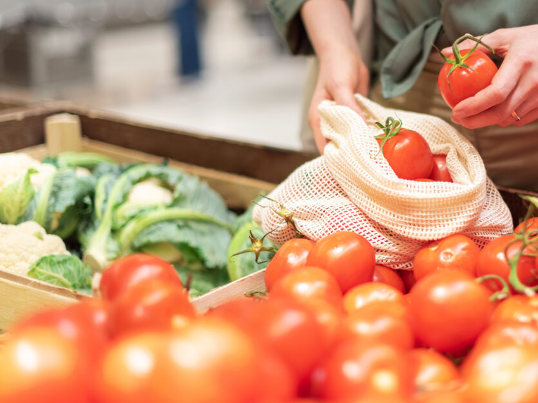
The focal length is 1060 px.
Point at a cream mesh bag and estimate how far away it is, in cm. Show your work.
Position in the image: (380, 190)
Edge pixels: (281, 183), (501, 197)
Size in pixels = √((501 − 281)² + (197 − 183)²) = 220 px
True size ≈ 23.4 cm
Distance = focal length × true size ÷ size in pixels = 1060 × 23.4 ÷ 220 = 112.7 cm
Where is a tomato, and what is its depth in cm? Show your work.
Position in the image: (365, 372)
Edge pixels: (320, 374), (410, 369)
Size in pixels = √((410 − 320)² + (374 − 369)²) = 90 px
True size ≈ 6.9 cm
Distance = focal length × true size ÷ size in pixels = 1060 × 6.9 ÷ 90 = 81.3 cm
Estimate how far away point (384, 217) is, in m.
1.099
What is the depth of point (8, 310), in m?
1.145
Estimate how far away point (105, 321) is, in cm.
84.0
